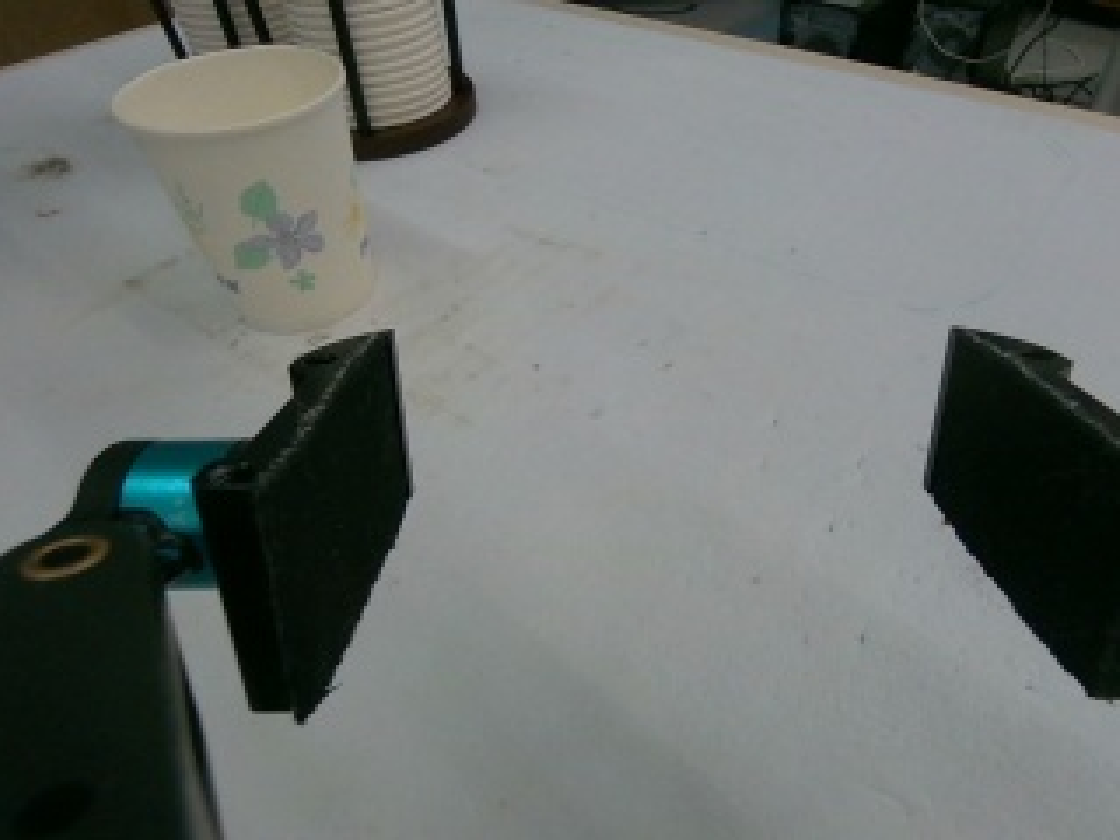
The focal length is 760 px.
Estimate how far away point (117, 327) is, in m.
0.285
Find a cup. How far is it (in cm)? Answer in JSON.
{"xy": [278, 236], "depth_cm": 25.0}
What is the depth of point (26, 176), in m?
0.381
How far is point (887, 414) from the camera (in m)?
0.236
